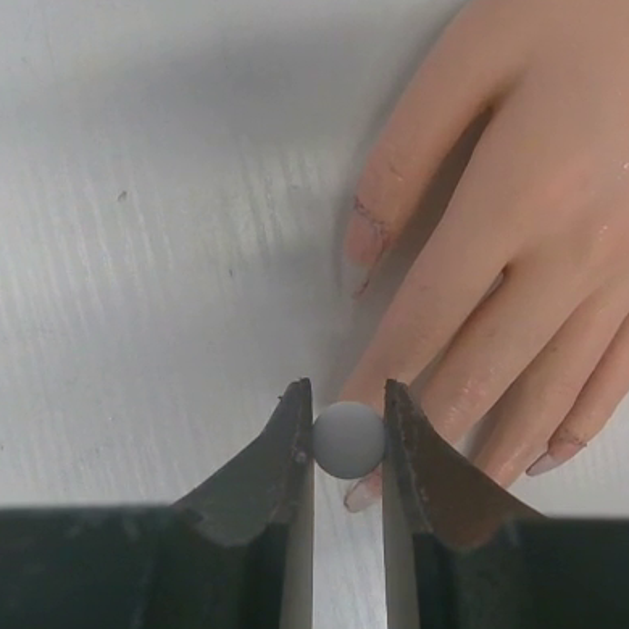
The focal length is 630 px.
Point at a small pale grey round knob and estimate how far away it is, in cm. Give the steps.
Pixel: (347, 428)
Endpoints: (349, 402), (349, 478)
Size in pixels = 478 - 402 = 76 px
Actual size ≈ 1.5 cm
Depth = focal length · actual size / size in pixels = 630 · 1.5 / 76 = 12.4 cm
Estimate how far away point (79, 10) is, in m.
0.162
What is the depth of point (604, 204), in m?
0.135
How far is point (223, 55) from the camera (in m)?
0.164
